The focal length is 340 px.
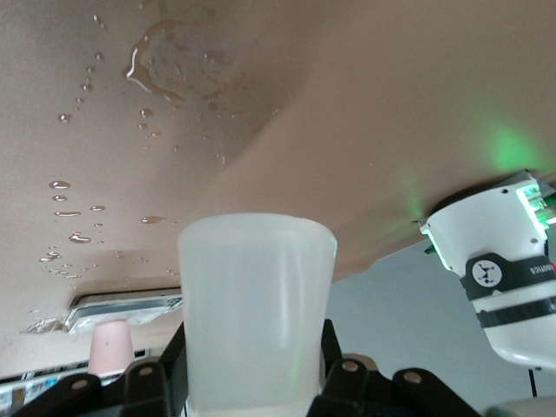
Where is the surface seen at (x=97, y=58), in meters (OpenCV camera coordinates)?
(-0.091, -0.076, 0.170)

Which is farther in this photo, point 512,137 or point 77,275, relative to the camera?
point 77,275

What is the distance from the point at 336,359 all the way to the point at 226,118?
172 mm

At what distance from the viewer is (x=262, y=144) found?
273mm

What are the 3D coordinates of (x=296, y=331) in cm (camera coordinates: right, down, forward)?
(0.7, 4.6, 12.6)

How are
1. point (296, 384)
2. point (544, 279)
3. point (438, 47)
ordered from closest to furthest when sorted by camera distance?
point (296, 384)
point (438, 47)
point (544, 279)

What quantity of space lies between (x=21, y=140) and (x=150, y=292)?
446 mm

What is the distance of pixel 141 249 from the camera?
0.421 metres

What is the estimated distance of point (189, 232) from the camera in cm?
13.3

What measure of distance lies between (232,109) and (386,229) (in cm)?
44.7

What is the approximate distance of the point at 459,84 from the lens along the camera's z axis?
25.8cm

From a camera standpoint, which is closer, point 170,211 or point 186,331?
point 186,331

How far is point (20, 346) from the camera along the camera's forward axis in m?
0.846

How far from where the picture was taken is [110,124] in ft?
0.702

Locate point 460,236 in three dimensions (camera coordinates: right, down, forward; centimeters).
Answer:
(27.3, 4.2, 49.8)

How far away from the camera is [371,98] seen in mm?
250

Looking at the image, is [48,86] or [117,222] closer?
[48,86]

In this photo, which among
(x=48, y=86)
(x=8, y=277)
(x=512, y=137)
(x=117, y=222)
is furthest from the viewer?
(x=8, y=277)

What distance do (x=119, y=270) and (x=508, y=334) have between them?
0.542 metres

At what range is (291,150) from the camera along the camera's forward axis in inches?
11.44

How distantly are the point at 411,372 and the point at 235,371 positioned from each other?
0.198 feet

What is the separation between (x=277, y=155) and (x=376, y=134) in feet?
0.295

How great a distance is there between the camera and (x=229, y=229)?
0.409ft
